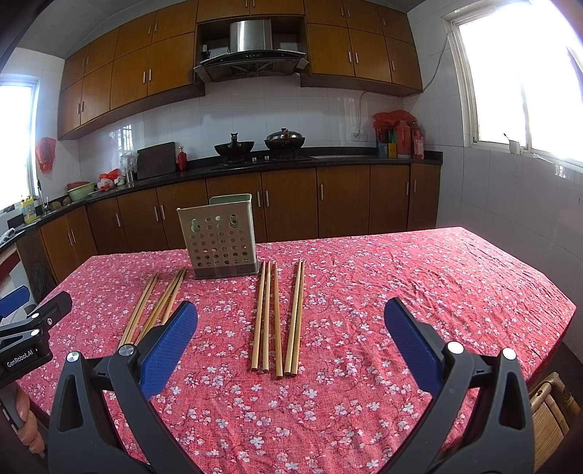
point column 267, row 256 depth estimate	49.6 cm
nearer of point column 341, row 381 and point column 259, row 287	point column 341, row 381
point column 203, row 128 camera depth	177.8 cm
